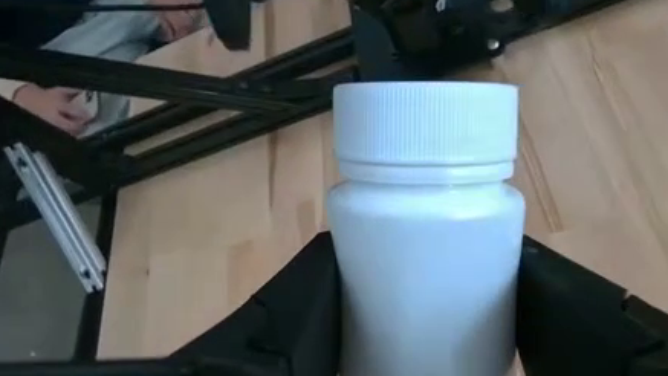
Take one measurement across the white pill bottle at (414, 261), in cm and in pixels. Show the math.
Actual span ≈ 3.2 cm
Opposite edges: (337, 261), (518, 261)
Span in the image = 518 − 337 = 181 px
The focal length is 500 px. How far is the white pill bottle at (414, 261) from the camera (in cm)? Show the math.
Distance from the camera = focal length × actual span / span in the image = 500 × 3.2 / 181 = 8.8 cm
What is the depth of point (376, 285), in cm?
8.3
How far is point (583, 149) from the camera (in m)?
0.36
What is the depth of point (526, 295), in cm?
9.1
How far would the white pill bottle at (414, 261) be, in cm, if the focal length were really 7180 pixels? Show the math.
Distance from the camera = focal length × actual span / span in the image = 7180 × 3.2 / 181 = 126.9 cm
